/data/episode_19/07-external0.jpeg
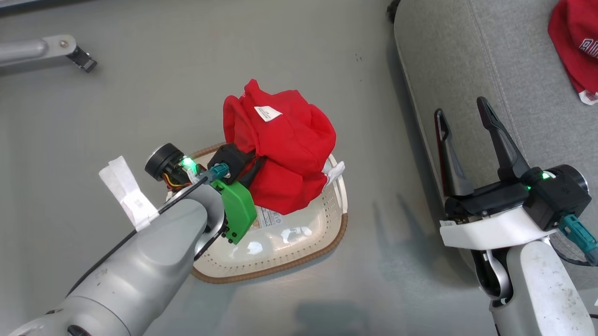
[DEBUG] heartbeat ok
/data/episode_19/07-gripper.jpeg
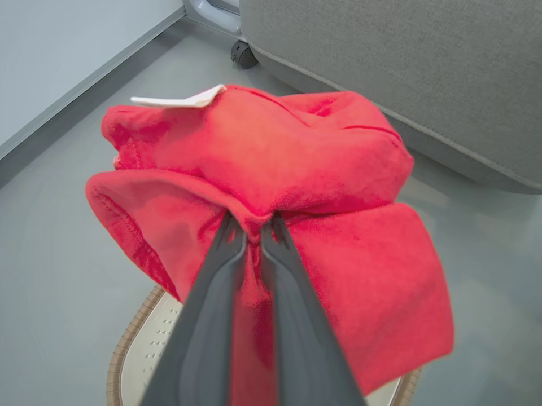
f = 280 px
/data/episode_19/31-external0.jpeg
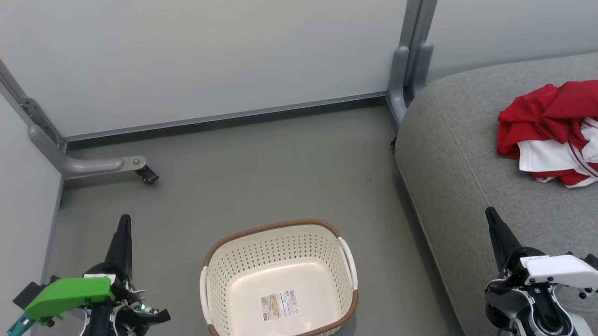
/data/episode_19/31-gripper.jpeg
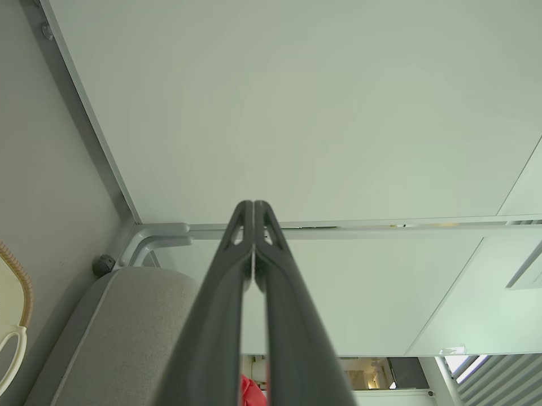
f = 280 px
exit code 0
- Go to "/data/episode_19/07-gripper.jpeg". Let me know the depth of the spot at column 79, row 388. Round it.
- 0.37 metres
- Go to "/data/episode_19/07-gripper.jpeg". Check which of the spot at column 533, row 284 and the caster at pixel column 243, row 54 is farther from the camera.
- the caster at pixel column 243, row 54
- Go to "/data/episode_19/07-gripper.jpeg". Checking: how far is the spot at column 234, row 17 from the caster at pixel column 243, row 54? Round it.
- 0.09 metres
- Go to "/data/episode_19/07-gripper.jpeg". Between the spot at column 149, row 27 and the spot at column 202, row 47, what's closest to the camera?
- the spot at column 149, row 27
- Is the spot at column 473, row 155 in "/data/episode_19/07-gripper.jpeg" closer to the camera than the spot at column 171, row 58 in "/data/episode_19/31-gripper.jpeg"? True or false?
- true
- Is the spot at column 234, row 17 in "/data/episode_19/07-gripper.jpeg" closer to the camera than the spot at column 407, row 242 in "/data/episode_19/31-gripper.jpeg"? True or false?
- true
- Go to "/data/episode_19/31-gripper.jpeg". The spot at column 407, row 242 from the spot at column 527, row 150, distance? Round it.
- 0.41 metres
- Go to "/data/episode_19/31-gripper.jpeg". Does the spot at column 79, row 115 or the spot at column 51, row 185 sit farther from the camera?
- the spot at column 79, row 115
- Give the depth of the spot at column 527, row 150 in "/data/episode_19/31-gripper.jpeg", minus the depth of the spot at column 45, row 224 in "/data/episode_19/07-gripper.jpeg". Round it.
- 0.28 metres
